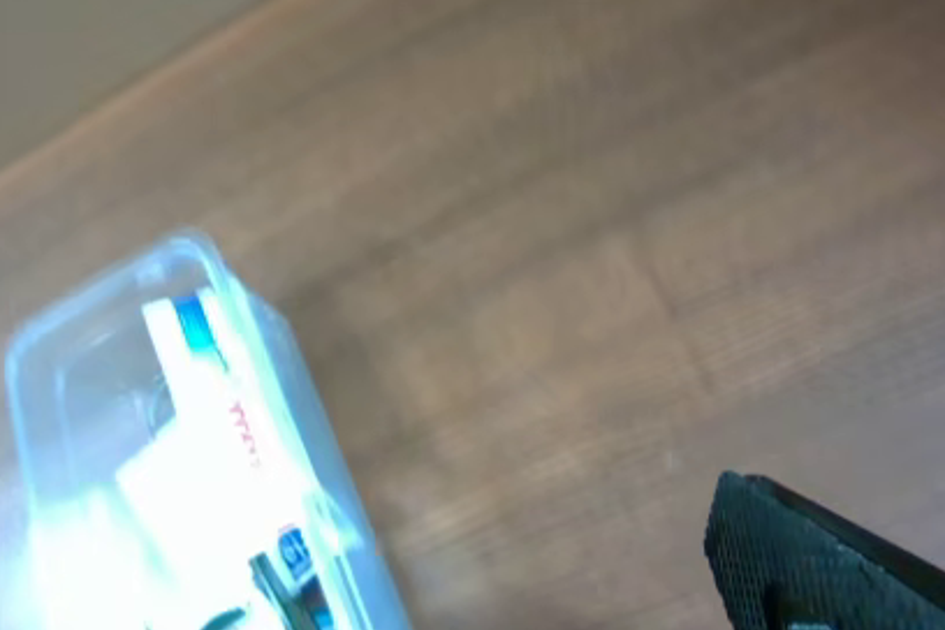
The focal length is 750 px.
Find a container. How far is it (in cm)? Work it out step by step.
Position in the image: (202, 540)
Endpoints: (31, 544), (331, 426)
Apparent size = sqrt((331 - 31)^2 + (544 - 426)^2) = 322 px
True size: about 15.7 cm
Distance from the camera = focal length * true size / apparent size = 750 * 15.7 / 322 = 36.6 cm
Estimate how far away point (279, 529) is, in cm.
35.2
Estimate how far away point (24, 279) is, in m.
0.53
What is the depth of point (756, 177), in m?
0.38
